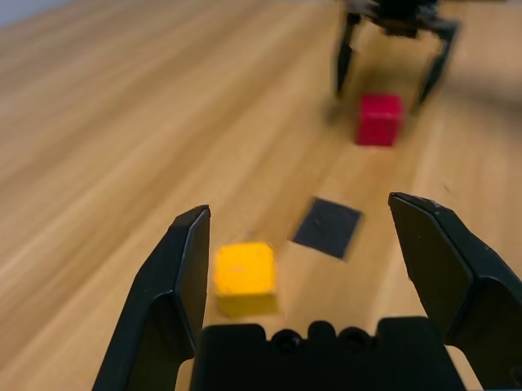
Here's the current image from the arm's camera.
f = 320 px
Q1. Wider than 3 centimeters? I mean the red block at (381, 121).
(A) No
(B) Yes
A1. B

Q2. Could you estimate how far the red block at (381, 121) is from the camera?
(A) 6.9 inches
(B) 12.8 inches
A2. B

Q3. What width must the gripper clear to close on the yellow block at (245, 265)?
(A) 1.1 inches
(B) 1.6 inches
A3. B

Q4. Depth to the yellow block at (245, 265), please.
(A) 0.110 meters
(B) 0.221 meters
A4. B

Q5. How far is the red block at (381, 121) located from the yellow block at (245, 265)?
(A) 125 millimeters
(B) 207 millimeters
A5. B

